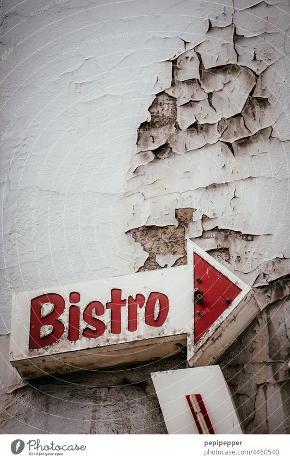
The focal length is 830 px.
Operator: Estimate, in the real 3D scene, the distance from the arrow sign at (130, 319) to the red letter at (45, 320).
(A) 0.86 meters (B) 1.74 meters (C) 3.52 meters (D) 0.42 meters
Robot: D
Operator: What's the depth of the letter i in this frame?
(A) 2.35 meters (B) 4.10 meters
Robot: B
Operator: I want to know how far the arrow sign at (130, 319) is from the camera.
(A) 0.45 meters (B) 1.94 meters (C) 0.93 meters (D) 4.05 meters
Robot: D
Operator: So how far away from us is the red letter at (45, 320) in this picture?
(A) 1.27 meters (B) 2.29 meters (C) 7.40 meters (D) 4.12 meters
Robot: D
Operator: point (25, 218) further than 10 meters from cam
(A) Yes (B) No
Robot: B
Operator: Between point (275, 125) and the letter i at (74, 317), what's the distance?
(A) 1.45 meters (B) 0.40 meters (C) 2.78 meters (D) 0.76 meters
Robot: A
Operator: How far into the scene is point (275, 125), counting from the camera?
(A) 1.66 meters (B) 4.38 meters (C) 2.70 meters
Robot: B
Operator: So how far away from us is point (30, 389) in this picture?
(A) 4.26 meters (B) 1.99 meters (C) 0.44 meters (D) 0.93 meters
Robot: A
